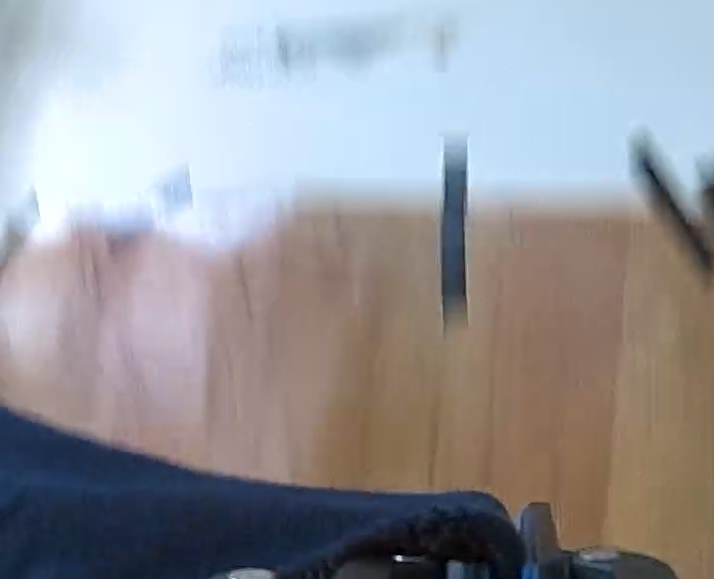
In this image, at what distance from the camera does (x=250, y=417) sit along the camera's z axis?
2.234 feet

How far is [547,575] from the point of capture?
0.310ft

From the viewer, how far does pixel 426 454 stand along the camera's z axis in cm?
58.6

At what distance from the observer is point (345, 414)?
0.632 m

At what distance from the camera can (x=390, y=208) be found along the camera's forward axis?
0.657 metres

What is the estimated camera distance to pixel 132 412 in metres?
0.763

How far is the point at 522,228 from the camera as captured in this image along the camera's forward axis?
58.9 centimetres
